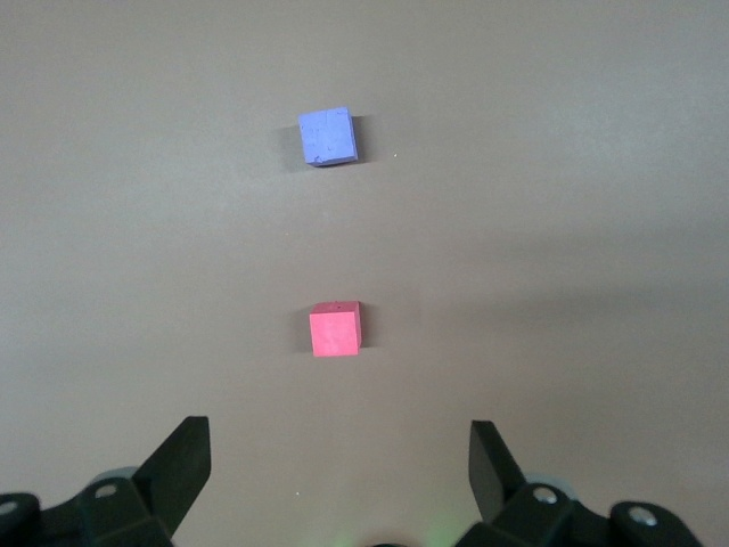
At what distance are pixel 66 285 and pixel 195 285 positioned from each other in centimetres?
19.6

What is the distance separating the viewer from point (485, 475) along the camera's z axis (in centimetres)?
13.1

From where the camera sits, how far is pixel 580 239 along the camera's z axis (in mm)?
594

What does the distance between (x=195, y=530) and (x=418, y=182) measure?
649 millimetres

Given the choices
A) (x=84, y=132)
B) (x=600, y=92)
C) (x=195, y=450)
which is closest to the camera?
(x=195, y=450)

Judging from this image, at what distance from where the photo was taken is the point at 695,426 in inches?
24.83

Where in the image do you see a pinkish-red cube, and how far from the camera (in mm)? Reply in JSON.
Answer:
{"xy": [335, 332], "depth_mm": 572}

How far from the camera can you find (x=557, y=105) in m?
0.566

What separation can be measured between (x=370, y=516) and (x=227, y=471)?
235mm

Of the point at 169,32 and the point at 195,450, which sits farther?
the point at 169,32

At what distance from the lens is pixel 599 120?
0.566 metres

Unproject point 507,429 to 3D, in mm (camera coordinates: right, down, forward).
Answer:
(205, 222, 647)

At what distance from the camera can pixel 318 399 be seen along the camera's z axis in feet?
2.150

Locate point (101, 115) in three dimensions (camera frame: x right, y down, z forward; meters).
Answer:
(-0.365, -0.223, 0.599)

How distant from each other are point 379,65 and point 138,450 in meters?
0.673

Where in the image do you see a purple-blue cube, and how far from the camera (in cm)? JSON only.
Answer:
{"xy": [328, 137], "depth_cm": 53.2}

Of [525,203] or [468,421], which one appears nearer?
[525,203]

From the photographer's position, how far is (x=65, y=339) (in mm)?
660

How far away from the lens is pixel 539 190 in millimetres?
586
